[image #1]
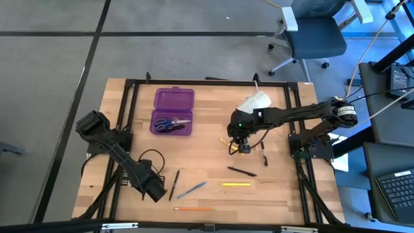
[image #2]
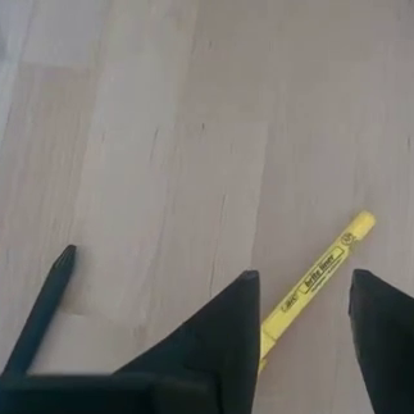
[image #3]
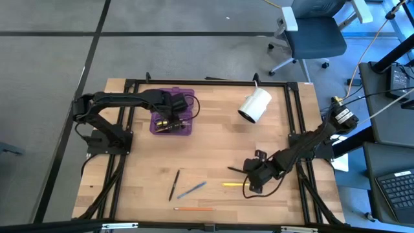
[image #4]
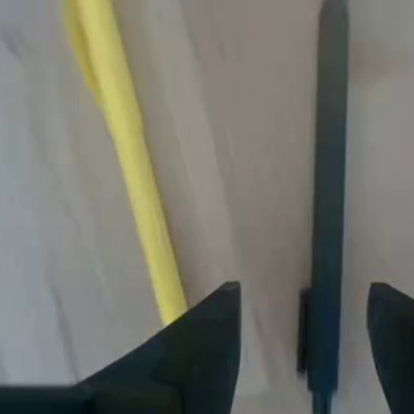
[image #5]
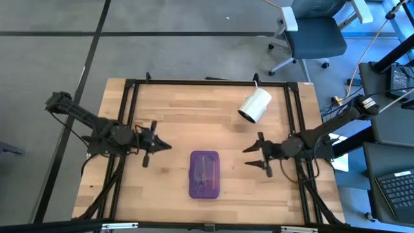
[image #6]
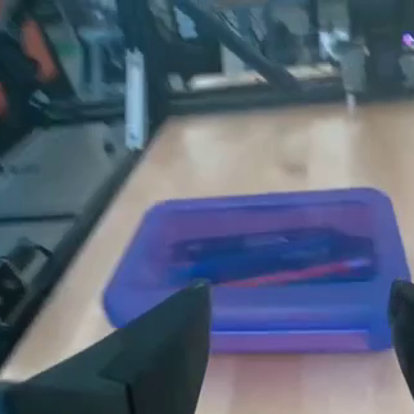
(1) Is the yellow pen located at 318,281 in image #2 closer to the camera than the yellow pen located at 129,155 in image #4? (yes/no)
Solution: no
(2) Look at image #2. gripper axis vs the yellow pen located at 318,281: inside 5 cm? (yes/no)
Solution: yes
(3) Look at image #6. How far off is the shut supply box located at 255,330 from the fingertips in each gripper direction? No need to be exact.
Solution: left by 2 cm, down by 9 cm, forward by 12 cm
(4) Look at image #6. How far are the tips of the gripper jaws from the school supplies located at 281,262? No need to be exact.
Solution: roughly 25 cm
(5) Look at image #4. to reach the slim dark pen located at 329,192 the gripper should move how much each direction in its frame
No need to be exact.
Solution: right by 1 cm, up by 2 cm, forward by 4 cm
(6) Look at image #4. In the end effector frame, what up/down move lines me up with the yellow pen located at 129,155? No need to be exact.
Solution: up by 3 cm
